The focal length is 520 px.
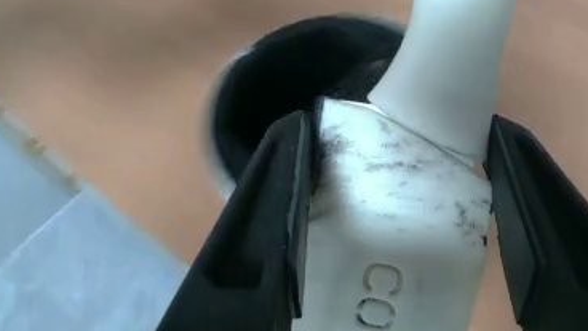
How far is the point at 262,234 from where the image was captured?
0.317 feet

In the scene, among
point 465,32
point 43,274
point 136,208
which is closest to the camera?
point 465,32

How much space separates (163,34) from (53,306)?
1015 mm

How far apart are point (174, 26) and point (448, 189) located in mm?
551

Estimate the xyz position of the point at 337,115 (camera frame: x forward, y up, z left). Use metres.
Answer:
(0.132, 0.013, -0.011)

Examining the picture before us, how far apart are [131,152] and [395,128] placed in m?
0.44

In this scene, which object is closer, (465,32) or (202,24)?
(465,32)

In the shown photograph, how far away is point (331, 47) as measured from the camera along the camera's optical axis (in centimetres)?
30.4

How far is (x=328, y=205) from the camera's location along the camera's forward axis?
4.95 inches

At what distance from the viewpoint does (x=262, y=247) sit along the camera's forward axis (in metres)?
0.09

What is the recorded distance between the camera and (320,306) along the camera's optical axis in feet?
0.42

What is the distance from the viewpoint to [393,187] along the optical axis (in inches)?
4.90

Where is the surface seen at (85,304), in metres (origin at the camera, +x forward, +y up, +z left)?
(1.360, -0.338, 0.502)

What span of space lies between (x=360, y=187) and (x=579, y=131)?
1.397 ft

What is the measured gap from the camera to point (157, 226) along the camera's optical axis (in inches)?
18.82

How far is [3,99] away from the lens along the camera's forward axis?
0.59m

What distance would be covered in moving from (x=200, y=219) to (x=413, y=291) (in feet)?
1.20

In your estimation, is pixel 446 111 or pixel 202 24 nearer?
pixel 446 111

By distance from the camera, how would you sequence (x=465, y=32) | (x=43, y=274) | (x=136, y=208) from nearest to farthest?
(x=465, y=32) < (x=136, y=208) < (x=43, y=274)

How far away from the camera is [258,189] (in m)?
0.11

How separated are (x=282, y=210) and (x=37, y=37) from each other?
63.5 centimetres

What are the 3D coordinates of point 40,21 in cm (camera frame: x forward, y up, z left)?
(65.9, 17.4, 30.1)

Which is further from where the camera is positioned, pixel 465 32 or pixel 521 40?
pixel 521 40
